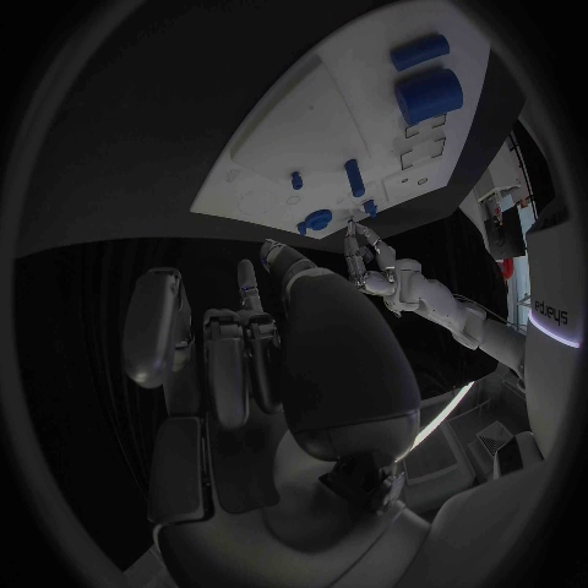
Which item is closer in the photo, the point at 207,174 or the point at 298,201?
the point at 207,174

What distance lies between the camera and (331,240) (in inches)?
22.33

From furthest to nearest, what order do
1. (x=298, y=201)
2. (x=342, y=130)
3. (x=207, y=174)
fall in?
(x=298, y=201)
(x=207, y=174)
(x=342, y=130)

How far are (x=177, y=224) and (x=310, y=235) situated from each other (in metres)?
0.35

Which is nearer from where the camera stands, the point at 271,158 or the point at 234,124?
the point at 234,124

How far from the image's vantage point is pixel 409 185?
0.25 metres

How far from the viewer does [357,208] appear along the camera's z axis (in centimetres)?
34.1

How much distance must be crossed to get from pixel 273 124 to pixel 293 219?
222 mm

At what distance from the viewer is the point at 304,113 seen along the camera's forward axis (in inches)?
4.03

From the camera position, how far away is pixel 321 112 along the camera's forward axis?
4.07 inches

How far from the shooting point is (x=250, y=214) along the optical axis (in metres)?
0.26

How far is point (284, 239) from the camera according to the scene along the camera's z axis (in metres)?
0.44

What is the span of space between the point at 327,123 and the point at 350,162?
68mm

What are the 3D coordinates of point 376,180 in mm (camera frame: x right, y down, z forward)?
(151, -158, 239)

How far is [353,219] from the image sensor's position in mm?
398

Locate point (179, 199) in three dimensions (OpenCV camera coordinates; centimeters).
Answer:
(-14.5, -10.0, 17.5)

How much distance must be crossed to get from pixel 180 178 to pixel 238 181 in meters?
0.07

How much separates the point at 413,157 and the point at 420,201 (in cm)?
29.7

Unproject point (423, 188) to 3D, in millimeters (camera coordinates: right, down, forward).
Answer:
(295, -187, 265)

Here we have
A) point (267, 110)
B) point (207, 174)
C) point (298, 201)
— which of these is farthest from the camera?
point (298, 201)

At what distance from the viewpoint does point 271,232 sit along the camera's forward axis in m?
0.37

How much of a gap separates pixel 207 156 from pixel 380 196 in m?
0.32

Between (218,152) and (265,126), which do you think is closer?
(265,126)
